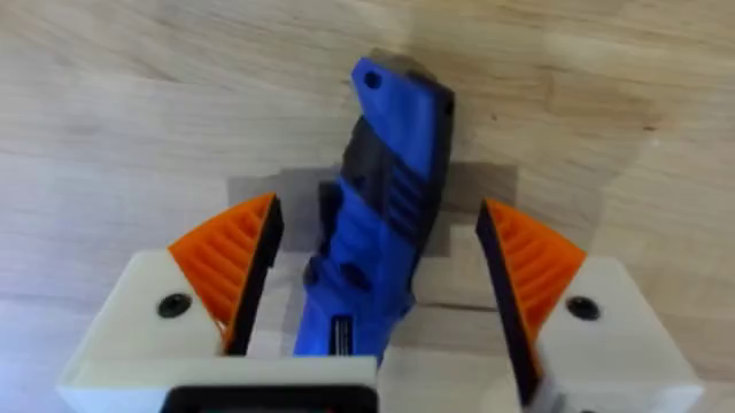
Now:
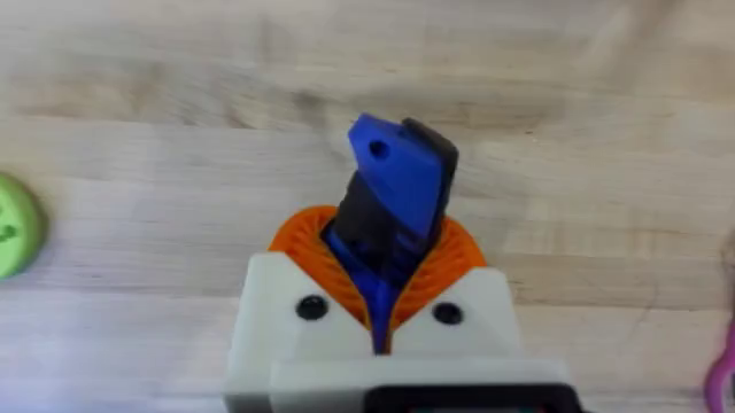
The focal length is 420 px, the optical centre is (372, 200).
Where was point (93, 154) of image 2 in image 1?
out of view
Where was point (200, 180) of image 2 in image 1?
[98, 158]
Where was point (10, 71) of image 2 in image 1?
out of view
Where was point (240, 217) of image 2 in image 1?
[165, 217]
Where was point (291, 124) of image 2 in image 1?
[240, 79]
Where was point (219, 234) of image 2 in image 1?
[136, 238]
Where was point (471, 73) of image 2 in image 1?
[574, 12]
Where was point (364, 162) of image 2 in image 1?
moved
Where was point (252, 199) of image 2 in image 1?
[181, 193]
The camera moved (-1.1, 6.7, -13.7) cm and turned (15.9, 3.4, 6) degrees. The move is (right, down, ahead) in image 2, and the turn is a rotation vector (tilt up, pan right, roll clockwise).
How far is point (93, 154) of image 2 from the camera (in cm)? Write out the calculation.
In image 1: out of view, so can't triangulate
Estimated depth ≈ 32.6 cm
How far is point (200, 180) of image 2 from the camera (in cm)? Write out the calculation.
In image 1: (98, 158)
Lens distortion: small
Without the rotation = (98, 158) rotated by (-15.9, -3.4, -6) degrees = (58, 308)
Parallax in x = 58 − 200 = -142 px
Pixels from centre = 58 − 372 = -314 px
Depth = (focal length × move right − pixels from centre × move ahead) / parallax = (420 × (-1.1) − (-314) × (-13.7)) / (-142) = (-462 − 4301.8) / (-142) = -4763.8 / (-142) = 33.5 cm
